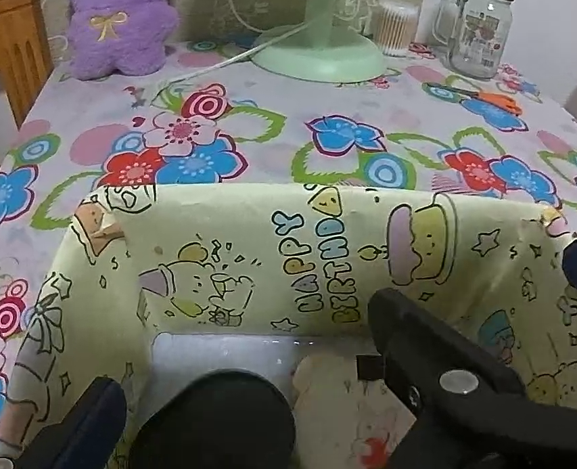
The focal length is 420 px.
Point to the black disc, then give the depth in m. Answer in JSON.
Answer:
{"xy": [212, 461], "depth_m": 0.148}

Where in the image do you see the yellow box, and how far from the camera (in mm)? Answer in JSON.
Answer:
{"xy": [333, 234], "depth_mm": 160}

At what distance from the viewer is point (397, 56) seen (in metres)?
0.544

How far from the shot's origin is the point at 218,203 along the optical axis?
0.147 meters

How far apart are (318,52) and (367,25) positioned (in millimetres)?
158

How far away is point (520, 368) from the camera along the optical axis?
0.156 m

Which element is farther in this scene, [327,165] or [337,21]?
[337,21]

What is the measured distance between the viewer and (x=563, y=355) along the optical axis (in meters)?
0.134

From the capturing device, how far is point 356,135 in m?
0.368

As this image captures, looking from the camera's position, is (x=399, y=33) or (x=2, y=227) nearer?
(x=2, y=227)

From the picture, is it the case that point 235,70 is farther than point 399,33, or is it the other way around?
point 399,33

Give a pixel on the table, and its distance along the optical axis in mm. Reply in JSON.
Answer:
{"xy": [212, 119], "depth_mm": 375}

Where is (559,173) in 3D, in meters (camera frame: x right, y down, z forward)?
(0.282, -0.069, 0.366)

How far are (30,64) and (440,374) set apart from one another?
0.589m

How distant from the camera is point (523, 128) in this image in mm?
427

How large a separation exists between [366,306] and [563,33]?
32.23 inches

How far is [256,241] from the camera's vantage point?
0.519 feet

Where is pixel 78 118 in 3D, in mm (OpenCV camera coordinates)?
(-213, -122, 376)

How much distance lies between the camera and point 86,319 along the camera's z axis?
127 millimetres
